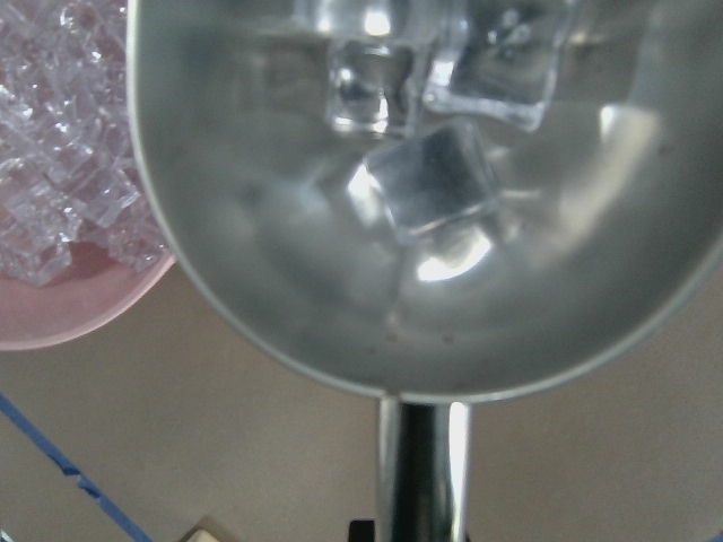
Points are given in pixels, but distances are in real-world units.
Length of the straight line joining pixel (651, 139) and pixel (626, 42)? A rough figure will do. Answer: The distance is about 19 mm.
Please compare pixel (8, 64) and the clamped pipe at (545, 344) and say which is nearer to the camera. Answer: I can't see the clamped pipe here.
depth from camera for pixel (421, 311)
A rough figure will do. Answer: I'd estimate 100 mm.
Please tell me the depth of the scoop at (372, 225) as seen from the camera. A rough figure will do. Answer: About 109 mm from the camera.
